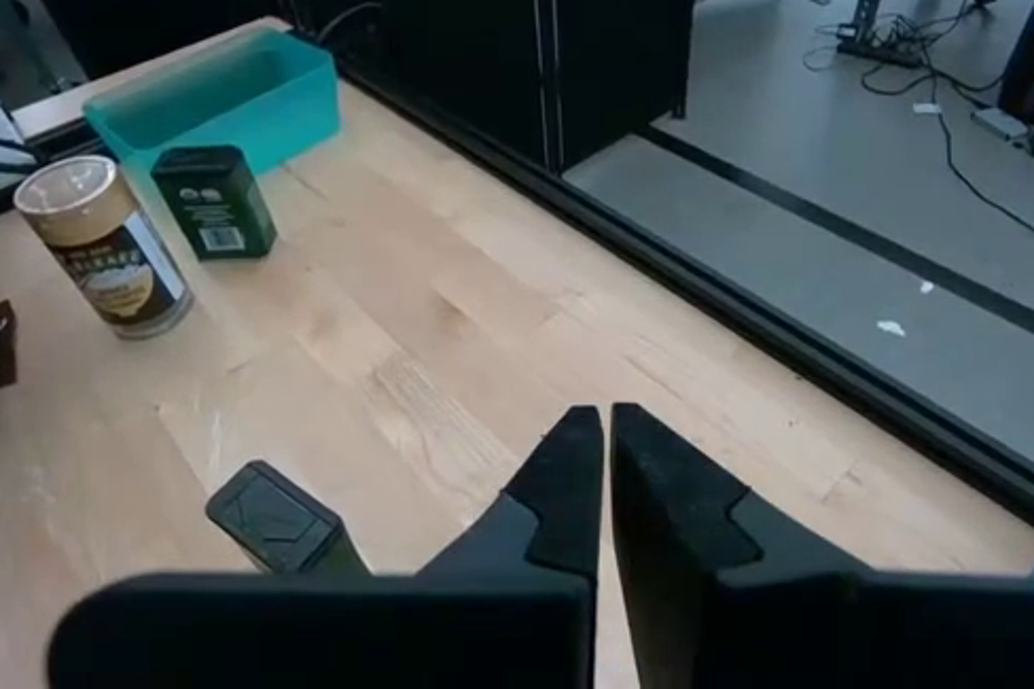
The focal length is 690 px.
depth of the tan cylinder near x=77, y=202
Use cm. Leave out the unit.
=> 40.8
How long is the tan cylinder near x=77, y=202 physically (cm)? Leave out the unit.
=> 12.1
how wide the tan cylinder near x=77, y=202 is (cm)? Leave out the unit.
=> 5.7
